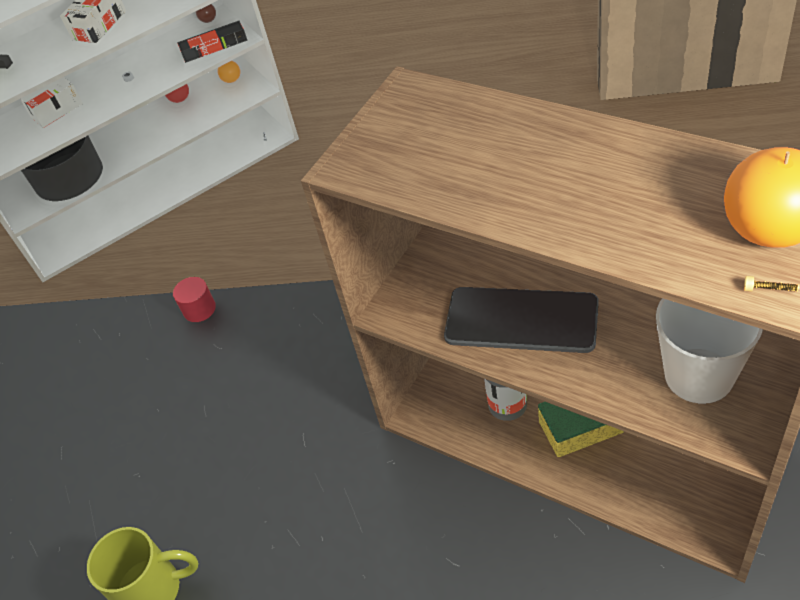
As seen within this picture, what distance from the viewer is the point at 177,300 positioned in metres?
1.302

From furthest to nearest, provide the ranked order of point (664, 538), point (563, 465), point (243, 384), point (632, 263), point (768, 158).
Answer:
point (243, 384) → point (563, 465) → point (664, 538) → point (632, 263) → point (768, 158)

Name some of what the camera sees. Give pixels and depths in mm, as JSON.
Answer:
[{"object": "phone", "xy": [522, 319], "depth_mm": 956}, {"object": "cylinder", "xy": [194, 299], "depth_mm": 1299}]

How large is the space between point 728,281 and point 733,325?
0.185 metres

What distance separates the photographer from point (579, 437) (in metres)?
1.074

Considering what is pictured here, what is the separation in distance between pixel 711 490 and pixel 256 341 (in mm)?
632

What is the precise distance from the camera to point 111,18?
7.547ft

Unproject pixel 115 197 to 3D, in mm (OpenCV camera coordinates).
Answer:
(-842, -303, 2701)

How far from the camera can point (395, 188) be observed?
812 mm

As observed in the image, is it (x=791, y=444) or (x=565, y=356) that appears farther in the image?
(x=565, y=356)

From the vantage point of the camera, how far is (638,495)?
1049 millimetres

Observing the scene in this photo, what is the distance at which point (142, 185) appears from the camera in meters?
2.717

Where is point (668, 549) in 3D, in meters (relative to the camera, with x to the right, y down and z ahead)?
(0.297, 0.276, 1.010)

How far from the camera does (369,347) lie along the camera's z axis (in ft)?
3.443

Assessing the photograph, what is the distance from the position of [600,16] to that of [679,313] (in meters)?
1.815

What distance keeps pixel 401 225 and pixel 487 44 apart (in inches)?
80.54

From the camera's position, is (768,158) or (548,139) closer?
(768,158)

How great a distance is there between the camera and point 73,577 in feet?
3.617
